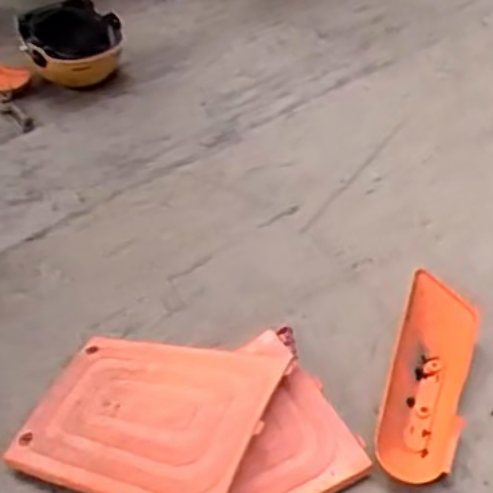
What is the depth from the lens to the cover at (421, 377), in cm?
111.4
